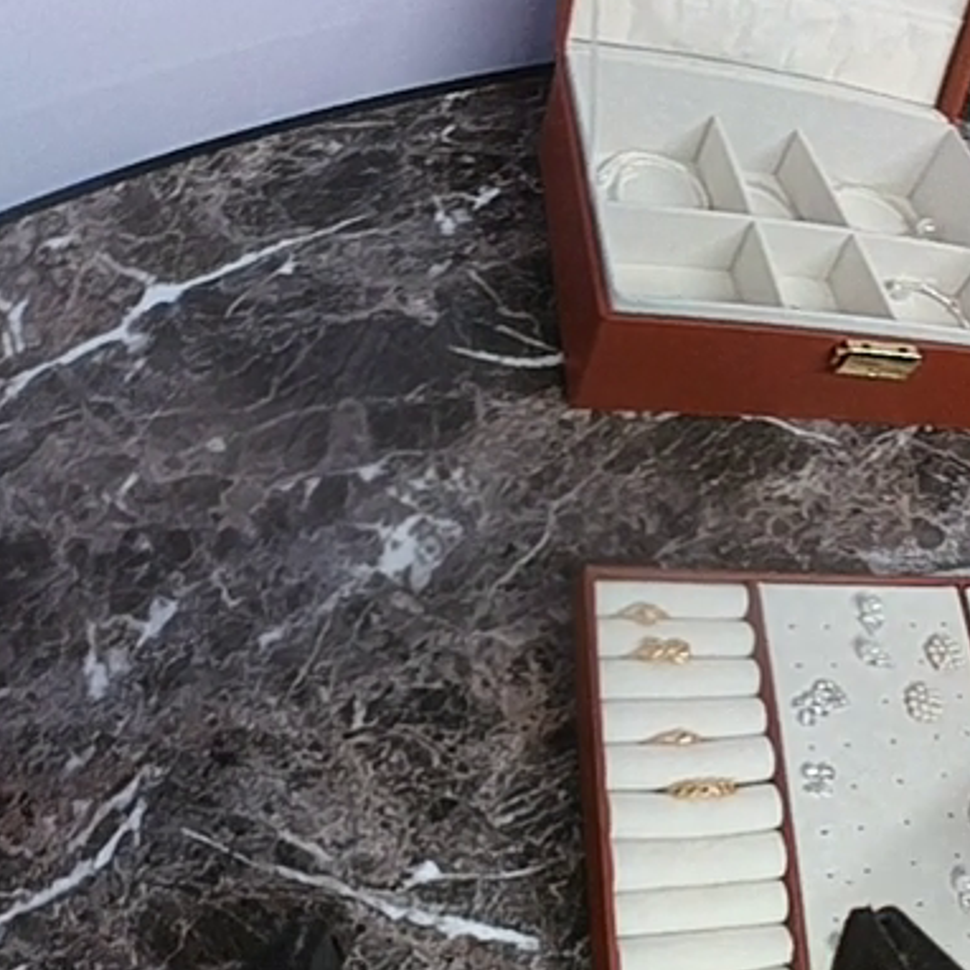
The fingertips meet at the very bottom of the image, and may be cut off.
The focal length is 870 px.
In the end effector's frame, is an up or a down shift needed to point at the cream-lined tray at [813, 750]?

down

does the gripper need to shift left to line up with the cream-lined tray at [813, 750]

no

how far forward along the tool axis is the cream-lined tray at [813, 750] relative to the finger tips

about 15.4 cm

